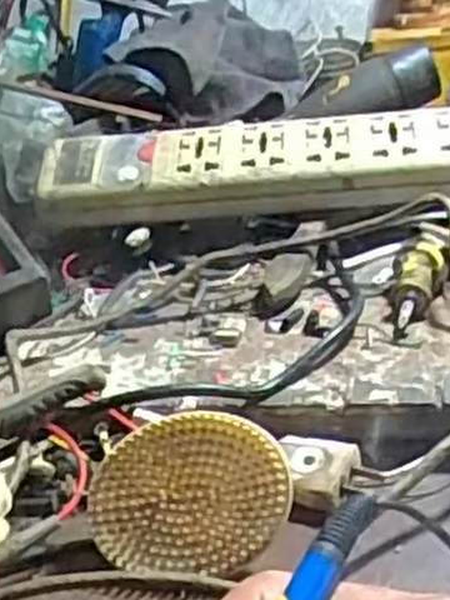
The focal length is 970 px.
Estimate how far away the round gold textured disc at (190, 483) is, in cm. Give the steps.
Edge pixels: (88, 493), (293, 493)
Real size ≈ 9.5 cm
Apparent size = 293 - 88 = 205 px
Distance = focal length · real size / apparent size = 970 · 9.5 / 205 = 45.0 cm
